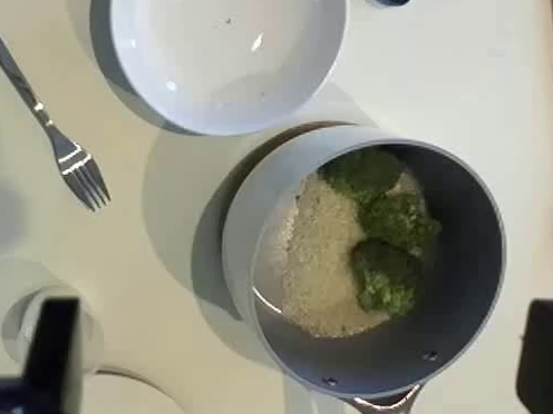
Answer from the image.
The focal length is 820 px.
* **the pot at (250, 207) camera depth (mm):** 642
* **relative depth point (484, 375) wrt point (375, 269) (mm):** 135
* **lens-to-point (408, 52) distance (mm):** 735
